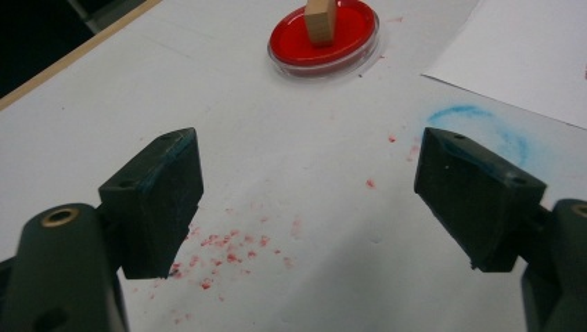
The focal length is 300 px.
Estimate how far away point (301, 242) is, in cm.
14.1
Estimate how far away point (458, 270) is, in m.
0.117
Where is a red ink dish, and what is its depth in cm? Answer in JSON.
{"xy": [302, 60], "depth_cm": 19.8}
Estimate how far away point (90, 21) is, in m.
1.359
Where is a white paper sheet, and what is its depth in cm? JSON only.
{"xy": [514, 58], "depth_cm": 16.8}
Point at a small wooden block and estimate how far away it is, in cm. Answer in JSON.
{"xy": [327, 17], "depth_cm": 18.2}
